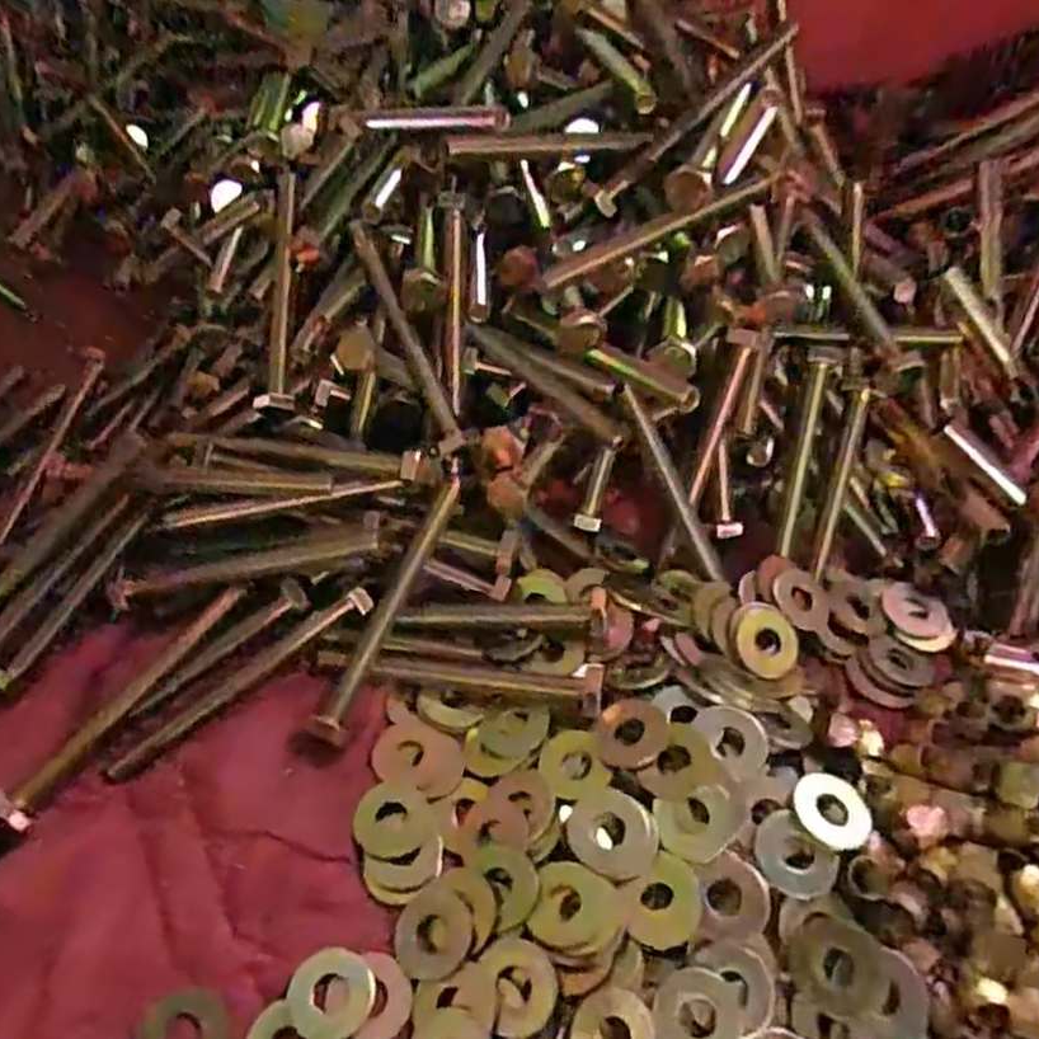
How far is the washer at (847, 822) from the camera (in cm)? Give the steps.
Opposite edges: (793, 811), (870, 811)
Physical size ≈ 2.4 cm
Apparent size = 870 - 793 = 77 px
Focal length ≈ 860 px
Depth = focal length * physical size / apparent size = 860 * 2.4 / 77 = 26.8 cm
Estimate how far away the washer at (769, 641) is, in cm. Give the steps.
Opposite edges: (764, 603), (764, 680)
Physical size ≈ 2.8 cm
Apparent size = 680 - 603 = 77 px
Depth = focal length * physical size / apparent size = 860 * 2.8 / 77 = 31.3 cm
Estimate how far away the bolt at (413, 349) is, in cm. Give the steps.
Opposite edges: (354, 220), (456, 447)
Physical size ≈ 9.9 cm
Apparent size = sqrt((456 - 354)^2 + (447 - 220)^2) = 249 px
Depth = focal length * physical size / apparent size = 860 * 9.9 / 249 = 34.2 cm
